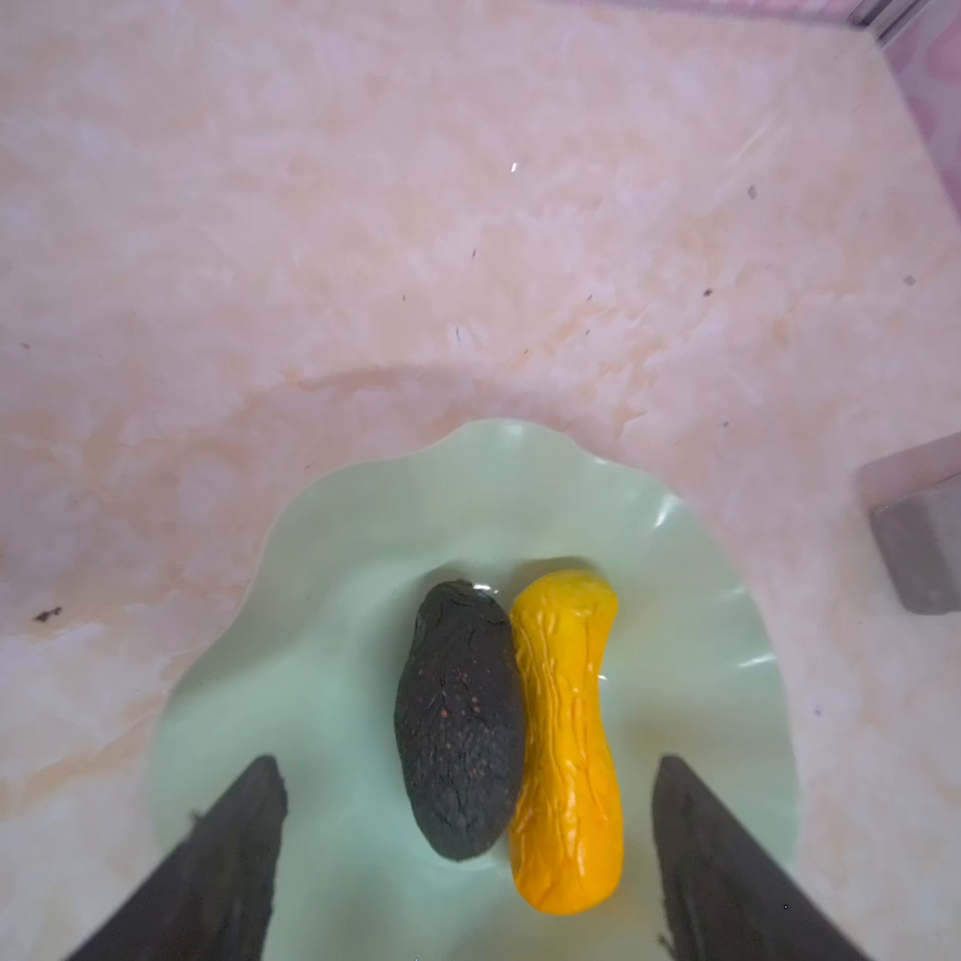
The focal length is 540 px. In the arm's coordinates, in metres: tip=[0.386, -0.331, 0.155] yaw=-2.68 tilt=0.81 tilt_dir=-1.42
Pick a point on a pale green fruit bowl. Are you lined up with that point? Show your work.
Pale green fruit bowl: at (314, 583)
Going straight down, the gripper lands at: (359, 715)
Gap right in the image ≈ -0.022 m
Gap up in the image ≈ 0.043 m
Image right, in the arm's axes = (cos(yaw), sin(yaw)) = (cos(-2.68), sin(-2.68)) = (-0.895, -0.445)
Image up, in the arm's axes = (-sin(yaw), cos(yaw)) = (0.445, -0.895)
Move = gap right × image right + gap up × image up = -0.022 × (-0.895, -0.445) + 0.043 × (0.445, -0.895) = (0.039, -0.029) m
Target = tip + move = (0.386, -0.331) + (0.039, -0.029) = (0.425, -0.360) m
Length of the move = √(0.039² + (-0.029)²) = 0.049 m
Lined up (within 0.02 m)? 0.049 ≥ 0.02, so no
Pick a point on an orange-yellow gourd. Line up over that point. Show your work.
Orange-yellow gourd: at (564, 741)
Going straight down, the gripper lands at: (359, 715)
Gap right in the image ≈ 0.072 m
Gap up in the image ≈ -0.008 m
Image right, in the arm's axes = (cos(yaw), sin(yaw)) = (cos(-2.68), sin(-2.68)) = (-0.895, -0.445)
Image up, in the arm's axes = (-sin(yaw), cos(yaw)) = (0.445, -0.895)
Move = gap right × image right + gap up × image up = 0.072 × (-0.895, -0.445) + (-0.008) × (0.445, -0.895) = (-0.068, -0.025) m
Target = tip + move = (0.386, -0.331) + (-0.068, -0.025) = (0.318, -0.356) m
Length of the move = √((-0.068)² + (-0.025)²) = 0.072 m
Already lined up (within 0.02 m)? 0.072 ≥ 0.02, so no
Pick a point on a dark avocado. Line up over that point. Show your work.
Dark avocado: at (460, 715)
Going straight down, the gripper lands at: (359, 715)
Gap right in the image ≈ 0.030 m
Gap up in the image ≈ 0.002 m
Image right, in the arm's axes = (cos(yaw), sin(yaw)) = (cos(-2.68), sin(-2.68)) = (-0.895, -0.445)
Image up, in the arm's axes = (-sin(yaw), cos(yaw)) = (0.445, -0.895)
Move = gap right × image right + gap up × image up = 0.030 × (-0.895, -0.445) + 0.002 × (0.445, -0.895) = (-0.026, -0.015) m
Target = tip + move = (0.386, -0.331) + (-0.026, -0.015) = (0.360, -0.346) m
Length of the move = √((-0.026)² + (-0.015)²) = 0.030 m
Already lined up (within 0.02 m)? 0.030 ≥ 0.02, so no
